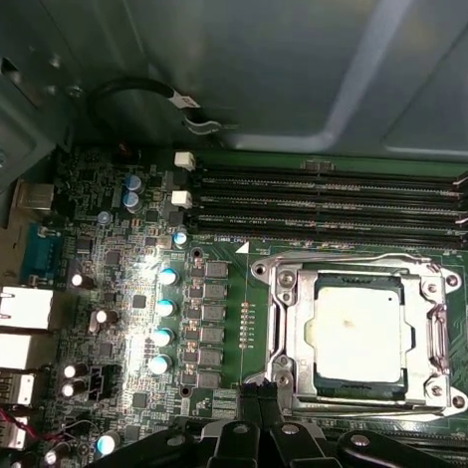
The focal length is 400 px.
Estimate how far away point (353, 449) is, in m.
0.096
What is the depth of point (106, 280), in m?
0.199
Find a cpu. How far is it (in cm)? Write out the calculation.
Position in the image: (359, 332)
Endpoints: (304, 335), (400, 335)
Apparent size = 400 - 304 = 96 px
Physical size ~ 4.4 cm
Depth = focal length * physical size / apparent size = 400 * 4.4 / 96 = 18.3 cm
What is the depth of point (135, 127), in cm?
19.1
